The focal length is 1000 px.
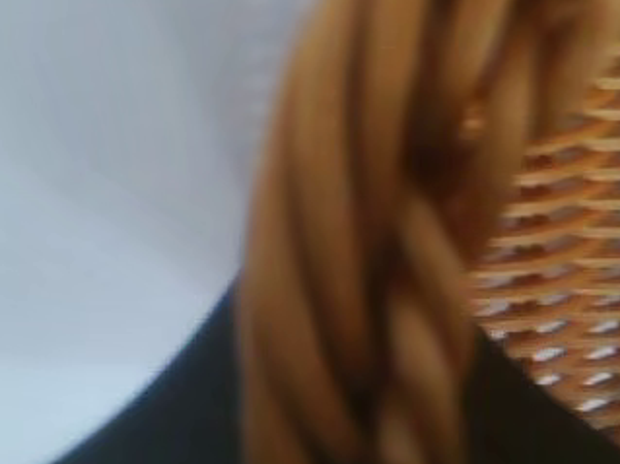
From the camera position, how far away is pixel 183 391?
0.289ft

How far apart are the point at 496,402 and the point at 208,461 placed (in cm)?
2.5

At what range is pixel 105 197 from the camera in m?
0.184

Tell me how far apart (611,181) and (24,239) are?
0.335 feet

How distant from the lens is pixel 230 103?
18.2 centimetres

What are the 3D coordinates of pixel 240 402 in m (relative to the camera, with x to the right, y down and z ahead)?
(-0.006, 0.014, 0.086)

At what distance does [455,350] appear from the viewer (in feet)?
0.310

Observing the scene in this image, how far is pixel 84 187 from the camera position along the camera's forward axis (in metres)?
0.182

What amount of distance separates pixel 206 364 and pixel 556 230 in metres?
0.078

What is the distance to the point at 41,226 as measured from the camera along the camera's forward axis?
18.3 centimetres

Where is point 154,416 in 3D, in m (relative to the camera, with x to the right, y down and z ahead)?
(-0.012, 0.015, 0.084)

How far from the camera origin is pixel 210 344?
9.7cm

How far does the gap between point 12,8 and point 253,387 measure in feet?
0.333

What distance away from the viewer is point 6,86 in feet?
0.558

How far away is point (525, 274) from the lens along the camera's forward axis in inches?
6.15

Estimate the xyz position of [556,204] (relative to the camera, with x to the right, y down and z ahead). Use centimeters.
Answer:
(3.8, -0.4, 15.3)
